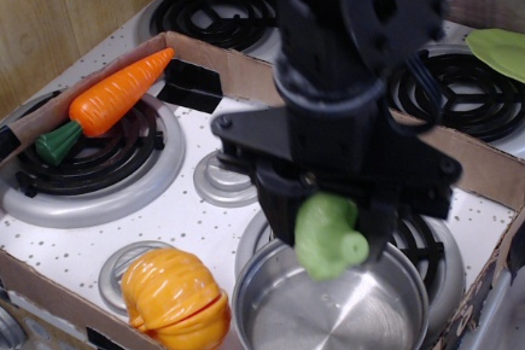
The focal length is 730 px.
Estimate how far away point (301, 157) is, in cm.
28.9
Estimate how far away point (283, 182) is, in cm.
30.6
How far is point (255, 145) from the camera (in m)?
0.296
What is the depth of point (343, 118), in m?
0.262
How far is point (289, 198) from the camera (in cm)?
32.3
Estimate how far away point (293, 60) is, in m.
0.253
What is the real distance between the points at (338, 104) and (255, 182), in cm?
7.4
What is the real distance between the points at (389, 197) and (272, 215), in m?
0.058
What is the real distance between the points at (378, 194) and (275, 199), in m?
0.045
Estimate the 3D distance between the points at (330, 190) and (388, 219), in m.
0.029
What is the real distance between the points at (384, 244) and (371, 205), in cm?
2.7
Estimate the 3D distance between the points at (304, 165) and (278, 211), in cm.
3.8
